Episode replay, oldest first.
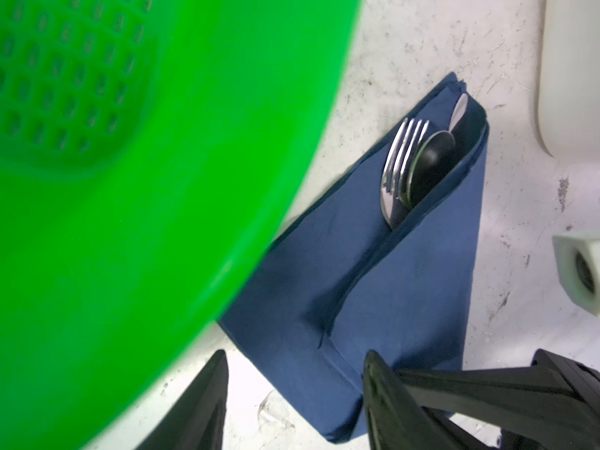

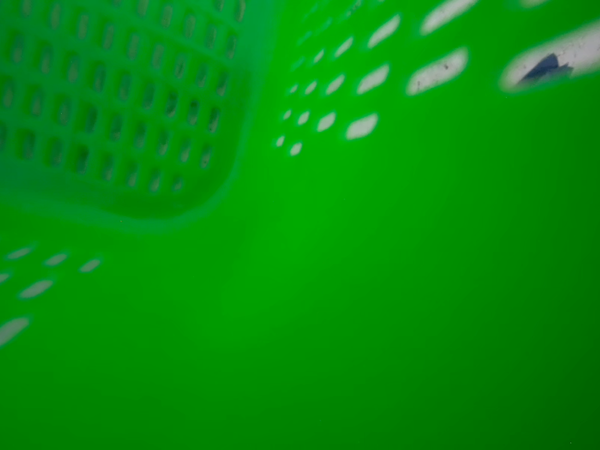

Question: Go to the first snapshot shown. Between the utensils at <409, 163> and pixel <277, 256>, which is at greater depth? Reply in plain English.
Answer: Of the utensils at <409, 163> and pixel <277, 256>, the more remote from the camera is the utensils at <409, 163>.

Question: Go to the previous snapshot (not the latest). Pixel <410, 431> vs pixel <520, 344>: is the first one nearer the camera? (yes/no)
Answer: yes

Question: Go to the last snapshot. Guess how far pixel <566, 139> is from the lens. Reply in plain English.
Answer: From where the picture was taken, pixel <566, 139> is about 2.0 centimeters away.

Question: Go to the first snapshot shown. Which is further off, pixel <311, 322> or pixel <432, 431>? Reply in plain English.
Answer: Between pixel <311, 322> and pixel <432, 431>, the more distant from the lens is pixel <311, 322>.

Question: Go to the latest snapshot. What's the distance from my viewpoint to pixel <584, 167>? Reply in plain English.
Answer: Measured from the camera, pixel <584, 167> is 1.9 centimeters away.

